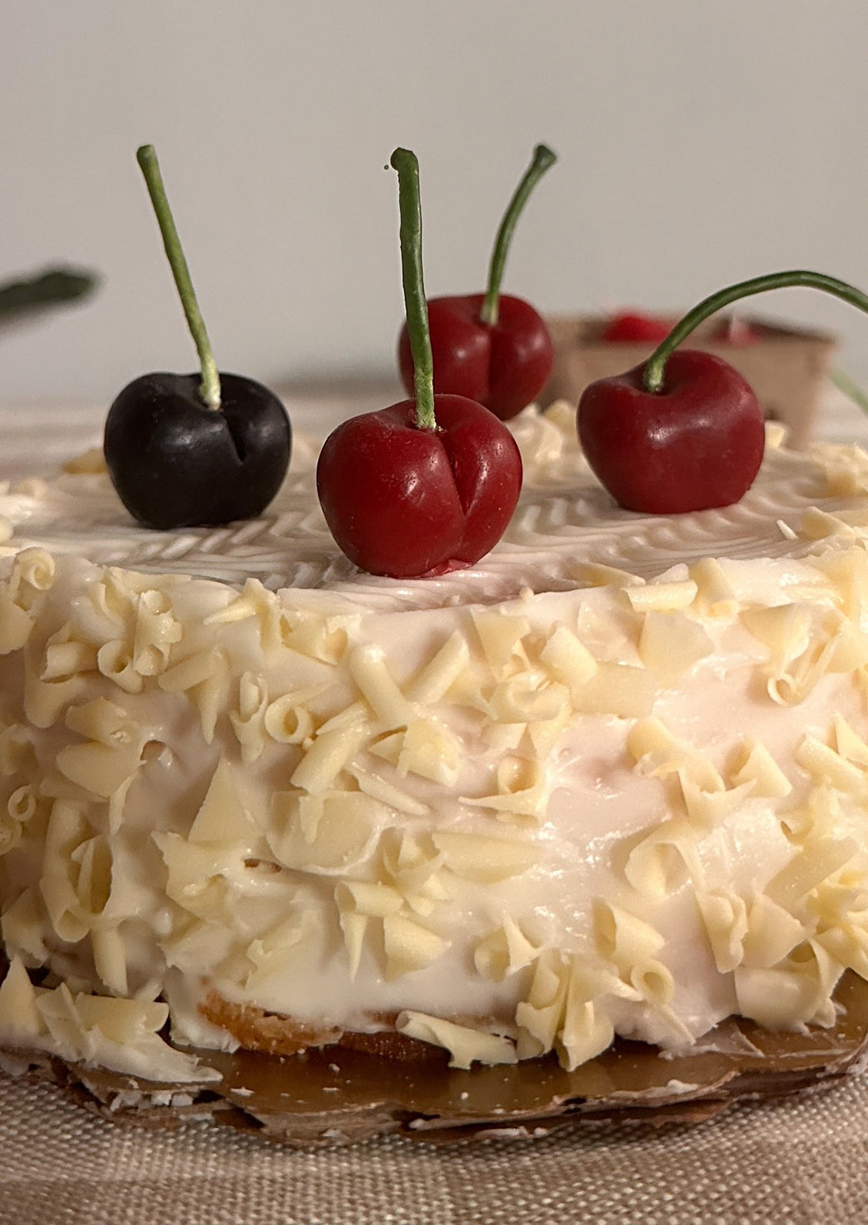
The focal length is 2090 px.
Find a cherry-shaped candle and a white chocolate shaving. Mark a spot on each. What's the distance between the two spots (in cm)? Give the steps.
Cherry-shaped candle: at (419, 455), depth ≈ 24.9 cm
White chocolate shaving: at (458, 1040), depth ≈ 24.7 cm
Difference across the image ≈ 7.0 cm
Depth difference = 24.9 - 24.7 = 0.2 cm
Distance = sqrt(difference across the image^2 + depth difference^2) = sqrt(7.0^2 + 0.2^2) = 7.0 cm
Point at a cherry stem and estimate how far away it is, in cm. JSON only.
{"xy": [415, 284], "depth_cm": 25.0}
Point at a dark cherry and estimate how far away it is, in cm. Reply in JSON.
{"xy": [191, 420], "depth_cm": 27.9}
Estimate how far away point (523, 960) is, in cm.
24.5
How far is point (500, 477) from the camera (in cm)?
25.5
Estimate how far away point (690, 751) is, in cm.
24.8
